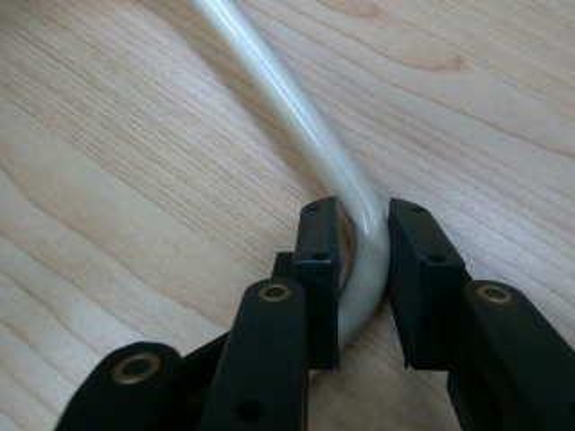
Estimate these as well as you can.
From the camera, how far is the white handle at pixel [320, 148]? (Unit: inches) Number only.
3.7

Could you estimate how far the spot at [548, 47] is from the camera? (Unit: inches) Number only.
4.9

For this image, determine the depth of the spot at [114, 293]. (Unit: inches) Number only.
4.4

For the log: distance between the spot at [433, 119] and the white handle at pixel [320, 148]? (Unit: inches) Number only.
1.9

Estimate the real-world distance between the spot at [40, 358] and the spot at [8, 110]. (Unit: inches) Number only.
2.9

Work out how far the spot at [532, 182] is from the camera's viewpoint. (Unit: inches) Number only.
4.5

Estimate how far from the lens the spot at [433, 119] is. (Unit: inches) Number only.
4.7

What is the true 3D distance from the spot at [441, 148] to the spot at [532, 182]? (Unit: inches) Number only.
1.2

